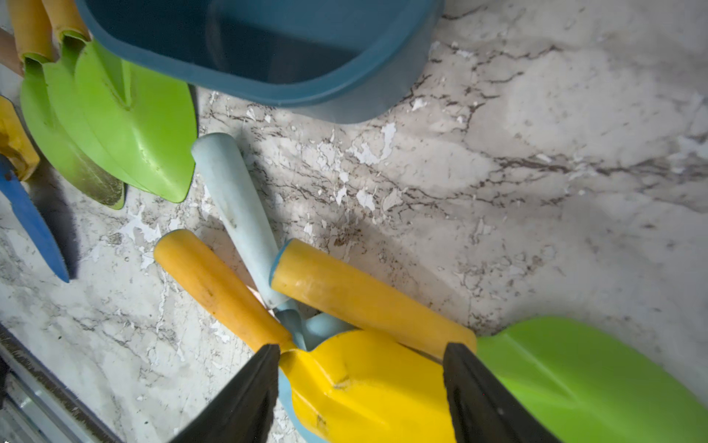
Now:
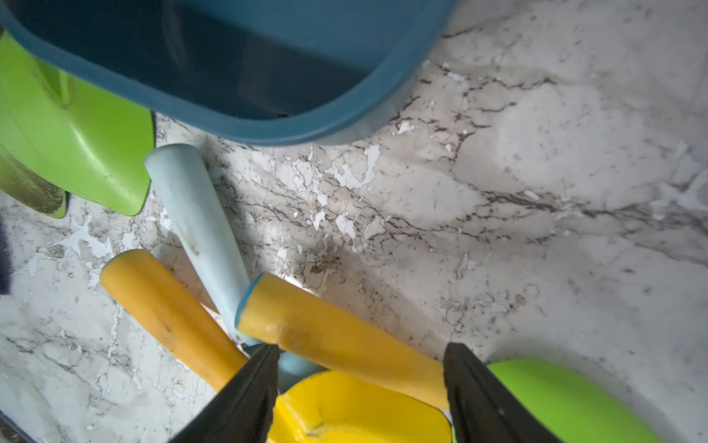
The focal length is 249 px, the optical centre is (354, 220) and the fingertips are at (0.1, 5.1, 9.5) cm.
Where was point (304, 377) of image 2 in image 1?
[330, 335]
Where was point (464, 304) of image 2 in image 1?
[481, 268]
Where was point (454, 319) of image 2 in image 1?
[472, 283]
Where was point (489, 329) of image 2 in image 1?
[507, 292]
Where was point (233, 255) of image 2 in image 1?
[265, 229]
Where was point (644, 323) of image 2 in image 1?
[669, 278]
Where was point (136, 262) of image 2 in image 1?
[182, 238]
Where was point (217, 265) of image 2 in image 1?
[252, 237]
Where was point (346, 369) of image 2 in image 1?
[369, 325]
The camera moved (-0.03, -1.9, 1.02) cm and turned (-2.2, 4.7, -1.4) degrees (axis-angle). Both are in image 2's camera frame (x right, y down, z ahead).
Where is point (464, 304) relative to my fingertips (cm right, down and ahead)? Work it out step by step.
Same point in image 1: (481, 268)
Lens distortion: small
Corrected for the turn = (481, 268) rotated by (2.2, -4.7, 1.4) degrees = (454, 259)
Disparity in y = 259 - 304 = -45 px
Pixels from centre = 259 - 220 = 39 px
Depth = (focal length * move down - pixels from centre * move ahead) / disparity = (249 * (-1.9) - 39 * 1.02) / (-45) = (-473.1 - 39.78) / (-45) = -512.88 / (-45) = 11.4 cm
Right of the camera ~ 5.0 cm
Down from the camera ~ 3.6 cm
Offset = (right, down, depth) - fingertips = (5.0, 3.6, 11.4) - (0.1, 5.1, 9.5) = (4.9, -1.5, 1.9) cm
If I closed now, would that point be between the fingertips? no
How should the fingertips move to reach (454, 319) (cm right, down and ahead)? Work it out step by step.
Same point in image 1: (472, 283)
Lens distortion: small
Corrected for the turn = (472, 283) rotated by (2.2, -4.7, 1.4) degrees = (446, 273)
Disparity in y = 273 - 319 = -46 px
Pixels from centre = 273 - 220 = 53 px
Depth = (focal length * move down - pixels from centre * move ahead) / disparity = (249 * (-1.9) - 53 * 1.02) / (-46) = (-473.1 - 54.06) / (-46) = -527.16 / (-46) = 11.5 cm
Right of the camera ~ 4.6 cm
Down from the camera ~ 4.3 cm
Offset = (right, down, depth) - fingertips = (4.6, 4.3, 11.5) - (0.1, 5.1, 9.5) = (4.5, -0.8, 2.0) cm
If I closed now, would that point be between the fingertips? no
